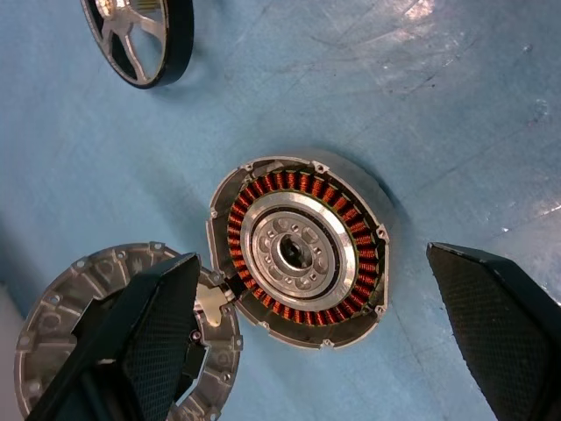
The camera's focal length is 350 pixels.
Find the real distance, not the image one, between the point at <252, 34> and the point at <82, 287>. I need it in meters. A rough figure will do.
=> about 0.14m
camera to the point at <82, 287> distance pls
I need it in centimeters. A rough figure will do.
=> about 14cm
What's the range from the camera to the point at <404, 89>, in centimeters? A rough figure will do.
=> about 14cm
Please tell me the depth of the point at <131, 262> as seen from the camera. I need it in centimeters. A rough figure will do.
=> about 15cm
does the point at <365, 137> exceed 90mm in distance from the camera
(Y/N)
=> Y
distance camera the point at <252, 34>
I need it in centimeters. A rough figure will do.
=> about 17cm
